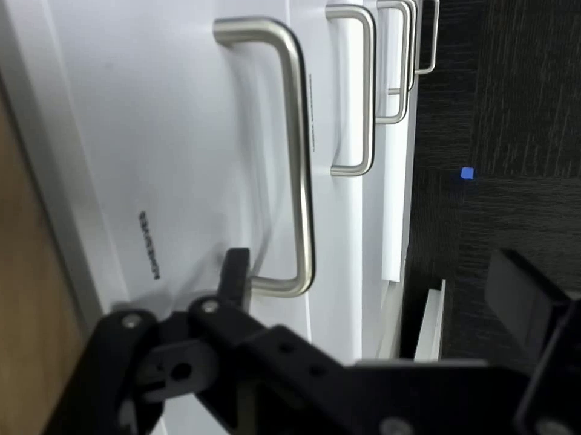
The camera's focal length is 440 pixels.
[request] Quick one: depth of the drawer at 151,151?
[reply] About 12.1 centimeters
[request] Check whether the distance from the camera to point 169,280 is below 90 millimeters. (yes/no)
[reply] No
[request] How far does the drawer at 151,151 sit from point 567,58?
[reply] About 86.4 centimeters
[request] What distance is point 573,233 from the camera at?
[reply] About 88.6 centimeters
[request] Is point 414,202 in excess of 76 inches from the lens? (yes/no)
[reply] No
